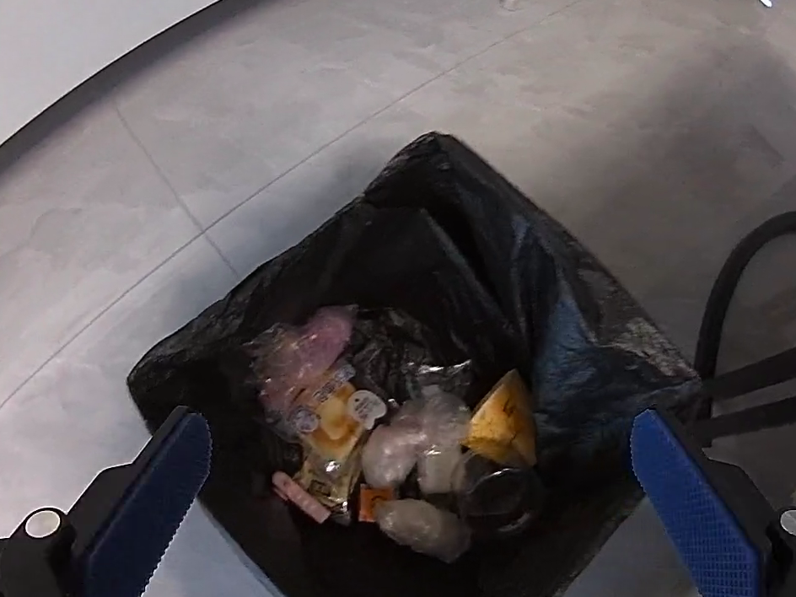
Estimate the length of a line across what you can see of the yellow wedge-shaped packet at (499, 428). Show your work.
Physical size ~ 8.3 cm
Opposite edges: (499, 381), (499, 465)
Apparent size = 465 - 381 = 84 px
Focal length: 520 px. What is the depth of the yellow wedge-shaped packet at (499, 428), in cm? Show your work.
Distance from the camera = focal length * physical size / apparent size = 520 * 8.3 / 84 = 51.4 cm
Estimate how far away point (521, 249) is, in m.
0.41
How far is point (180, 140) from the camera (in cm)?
62.8
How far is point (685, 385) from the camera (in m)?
0.36
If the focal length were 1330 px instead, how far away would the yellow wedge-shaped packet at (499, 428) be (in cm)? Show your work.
Distance from the camera = focal length * physical size / apparent size = 1330 * 8.3 / 84 = 131.4 cm
